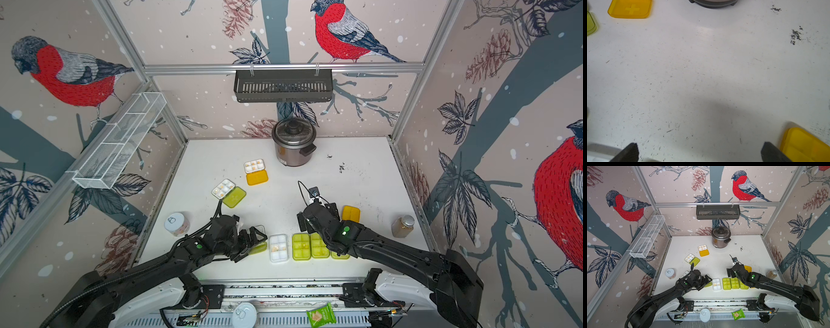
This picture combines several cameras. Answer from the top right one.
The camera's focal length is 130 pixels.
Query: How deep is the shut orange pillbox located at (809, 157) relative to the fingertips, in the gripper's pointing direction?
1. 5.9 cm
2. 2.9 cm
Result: 1
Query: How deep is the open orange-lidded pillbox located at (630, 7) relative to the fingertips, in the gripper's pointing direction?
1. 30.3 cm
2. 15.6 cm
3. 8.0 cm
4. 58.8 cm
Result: 1
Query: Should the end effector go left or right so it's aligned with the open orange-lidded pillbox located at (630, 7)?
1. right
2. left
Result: 2
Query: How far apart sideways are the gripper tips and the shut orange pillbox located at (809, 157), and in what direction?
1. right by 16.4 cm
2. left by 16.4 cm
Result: 1
